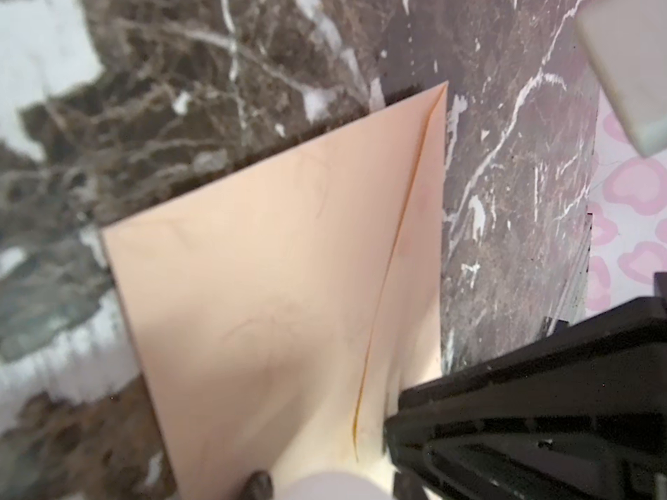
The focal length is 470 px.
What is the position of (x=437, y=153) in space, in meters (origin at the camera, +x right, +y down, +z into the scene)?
(0.032, -0.028, 0.147)

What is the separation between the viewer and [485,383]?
0.132 metres

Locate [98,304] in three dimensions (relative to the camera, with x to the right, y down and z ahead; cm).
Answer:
(-3.2, 0.7, 6.4)

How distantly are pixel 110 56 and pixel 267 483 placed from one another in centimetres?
7.8

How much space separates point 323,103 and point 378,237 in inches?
1.53

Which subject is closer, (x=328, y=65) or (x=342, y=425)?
(x=328, y=65)

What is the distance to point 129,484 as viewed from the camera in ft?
0.239

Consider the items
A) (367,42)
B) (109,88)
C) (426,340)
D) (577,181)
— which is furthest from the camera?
(577,181)

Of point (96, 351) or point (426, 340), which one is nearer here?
point (96, 351)

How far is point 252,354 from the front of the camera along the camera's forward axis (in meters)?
0.090

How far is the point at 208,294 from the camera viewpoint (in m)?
0.078

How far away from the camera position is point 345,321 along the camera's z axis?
11.6cm

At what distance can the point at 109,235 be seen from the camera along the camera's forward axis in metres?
0.063

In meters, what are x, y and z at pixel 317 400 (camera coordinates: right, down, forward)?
(-0.004, 0.033, 0.112)

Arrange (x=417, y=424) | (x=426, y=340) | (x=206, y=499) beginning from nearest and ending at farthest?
(x=206, y=499) → (x=417, y=424) → (x=426, y=340)

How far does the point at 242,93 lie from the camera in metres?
0.079

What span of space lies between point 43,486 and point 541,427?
0.101 m

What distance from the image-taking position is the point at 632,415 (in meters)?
0.097

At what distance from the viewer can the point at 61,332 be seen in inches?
2.38

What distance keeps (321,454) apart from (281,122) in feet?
0.246

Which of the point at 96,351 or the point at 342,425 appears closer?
the point at 96,351

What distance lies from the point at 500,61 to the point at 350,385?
0.147 m

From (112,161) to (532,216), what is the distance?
27.7 centimetres
